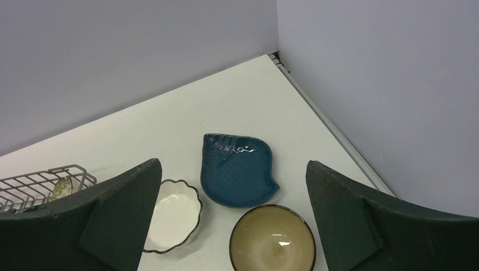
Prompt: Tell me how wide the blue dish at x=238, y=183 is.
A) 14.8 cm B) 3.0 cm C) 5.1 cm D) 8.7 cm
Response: A) 14.8 cm

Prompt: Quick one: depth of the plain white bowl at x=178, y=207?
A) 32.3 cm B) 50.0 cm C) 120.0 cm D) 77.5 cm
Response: B) 50.0 cm

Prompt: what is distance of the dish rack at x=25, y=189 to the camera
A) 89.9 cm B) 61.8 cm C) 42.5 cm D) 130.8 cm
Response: B) 61.8 cm

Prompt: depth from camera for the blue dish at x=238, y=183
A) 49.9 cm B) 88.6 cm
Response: A) 49.9 cm

